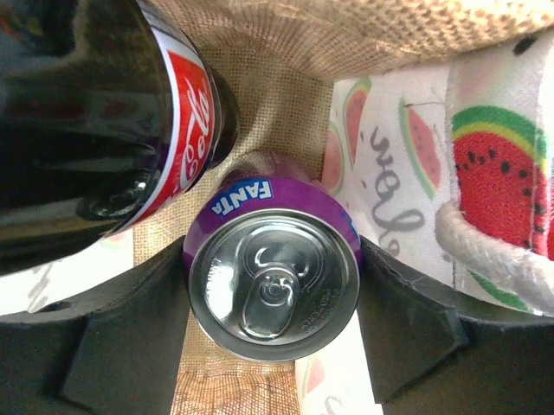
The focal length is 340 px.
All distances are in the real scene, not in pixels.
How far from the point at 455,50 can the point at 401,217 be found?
0.062 m

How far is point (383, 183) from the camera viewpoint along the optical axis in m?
0.130

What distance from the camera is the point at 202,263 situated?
0.104 m

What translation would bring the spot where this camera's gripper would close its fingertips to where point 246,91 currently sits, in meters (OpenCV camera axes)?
(-0.016, -0.085, 0.047)

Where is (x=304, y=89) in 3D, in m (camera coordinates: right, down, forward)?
(0.016, -0.069, 0.197)

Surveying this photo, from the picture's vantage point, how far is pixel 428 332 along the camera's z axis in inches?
2.94

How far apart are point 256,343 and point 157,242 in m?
0.128

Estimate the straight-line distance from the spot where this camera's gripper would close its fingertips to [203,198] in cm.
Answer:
7.6

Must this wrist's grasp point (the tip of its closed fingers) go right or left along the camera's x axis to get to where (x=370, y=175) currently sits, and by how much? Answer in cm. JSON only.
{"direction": "right", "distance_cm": 4.1}

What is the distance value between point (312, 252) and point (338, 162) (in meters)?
0.087

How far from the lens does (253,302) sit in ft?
0.351

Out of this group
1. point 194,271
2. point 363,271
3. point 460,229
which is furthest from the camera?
point 363,271

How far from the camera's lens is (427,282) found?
0.093 metres

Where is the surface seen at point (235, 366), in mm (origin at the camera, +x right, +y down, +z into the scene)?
(-30, 116, 248)

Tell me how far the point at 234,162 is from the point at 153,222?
65 millimetres

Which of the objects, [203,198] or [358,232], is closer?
[358,232]

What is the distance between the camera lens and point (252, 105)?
0.651ft

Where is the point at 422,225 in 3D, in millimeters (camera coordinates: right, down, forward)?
(47, 5, 109)

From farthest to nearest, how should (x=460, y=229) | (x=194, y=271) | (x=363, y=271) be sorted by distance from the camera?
(x=363, y=271) > (x=194, y=271) > (x=460, y=229)

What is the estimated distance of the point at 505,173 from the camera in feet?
0.223

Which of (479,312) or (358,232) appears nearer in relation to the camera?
(479,312)

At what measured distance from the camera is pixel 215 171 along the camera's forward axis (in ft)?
0.669

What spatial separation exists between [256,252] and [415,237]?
2.15 inches

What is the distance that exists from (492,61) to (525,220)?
0.032 metres

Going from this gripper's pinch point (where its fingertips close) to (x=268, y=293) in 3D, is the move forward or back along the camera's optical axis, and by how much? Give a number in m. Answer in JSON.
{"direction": "back", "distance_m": 0.043}

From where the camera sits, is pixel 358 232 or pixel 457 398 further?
pixel 358 232

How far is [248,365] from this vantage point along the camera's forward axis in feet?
0.812
